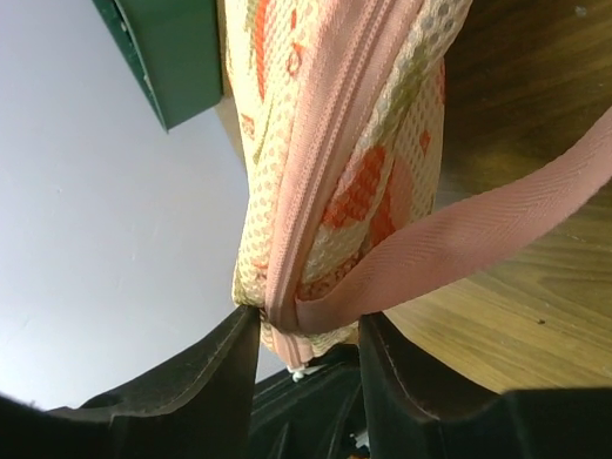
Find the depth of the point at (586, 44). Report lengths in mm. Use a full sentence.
The depth of the point at (586, 44) is 136 millimetres.

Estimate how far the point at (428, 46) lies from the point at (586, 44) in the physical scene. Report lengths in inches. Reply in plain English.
Straight-line distance, the point at (586, 44) to the point at (428, 46): 2.9 inches.

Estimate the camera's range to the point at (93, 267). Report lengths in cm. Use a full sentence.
The camera is separated from the point at (93, 267) by 70.5 centimetres.

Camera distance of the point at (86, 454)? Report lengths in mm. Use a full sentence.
Along the camera's viewing axis, the point at (86, 454) is 47 millimetres out.

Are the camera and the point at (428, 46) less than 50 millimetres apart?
No.

